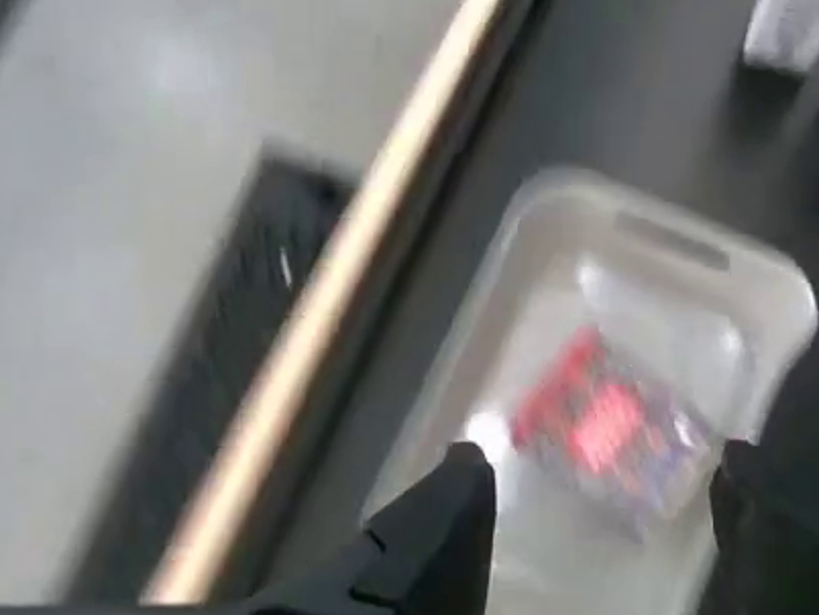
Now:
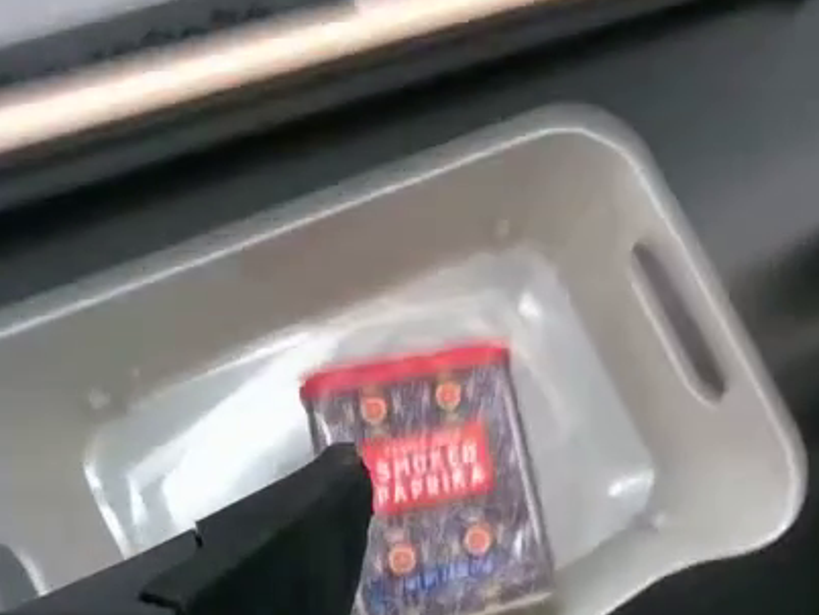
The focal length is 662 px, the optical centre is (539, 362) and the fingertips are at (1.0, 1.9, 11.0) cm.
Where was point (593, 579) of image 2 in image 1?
[737, 417]
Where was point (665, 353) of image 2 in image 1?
[681, 259]
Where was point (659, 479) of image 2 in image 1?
[738, 325]
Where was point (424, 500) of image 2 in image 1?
[617, 449]
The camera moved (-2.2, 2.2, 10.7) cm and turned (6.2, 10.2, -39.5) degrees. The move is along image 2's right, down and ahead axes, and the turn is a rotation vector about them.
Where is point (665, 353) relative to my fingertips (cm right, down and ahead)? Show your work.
Match in image 1: (681, 259)
Lens distortion: small
Corrected for the turn = (681, 259) rotated by (-6.2, -10.2, 39.5) degrees = (578, 400)
Shift in x = 578 - 665 = -87 px
Pixels from centre = 578 - 539 = 39 px
Depth = (focal length * move right - pixels from centre * move ahead) / shift = (662 * (-2.2) - 39 * 10.7) / (-87) = (-1456.4 - 417.3) / (-87) = -1873.7 / (-87) = 21.5 cm
Right of the camera = (x - centre x) * depth / focal length = (665 - 539) * 21.5 / 662 = 4.1 cm
Down from the camera = (y - centre y) * depth / focal length = (353 - 362) * 21.5 / 662 = -0.3 cm
Offset = (right, down, depth) - fingertips = (4.1, -0.3, 21.5) - (1.0, 1.9, 11.0) = (3.1, -2.2, 10.5) cm
Would the fingertips close on that exact spot? no
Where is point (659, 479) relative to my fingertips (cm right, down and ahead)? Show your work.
Match in image 1: (738, 325)
Lens distortion: small
Corrected for the turn = (738, 325) rotated by (-6.2, -10.2, 39.5) degrees = (580, 485)
Shift in x = 580 - 659 = -79 px
Pixels from centre = 580 - 539 = 41 px
Depth = (focal length * move right - pixels from centre * move ahead) / shift = (662 * (-2.2) - 41 * 10.7) / (-79) = (-1456.4 - 438.7) / (-79) = -1895.1 / (-79) = 24.0 cm
Right of the camera = (x - centre x) * depth / focal length = (659 - 539) * 24.0 / 662 = 4.4 cm
Down from the camera = (y - centre y) * depth / focal length = (479 - 362) * 24.0 / 662 = 4.2 cm
Offset = (right, down, depth) - fingertips = (4.4, 4.2, 24.0) - (1.0, 1.9, 11.0) = (3.4, 2.3, 13.0) cm
Would the fingertips close on that exact spot? no
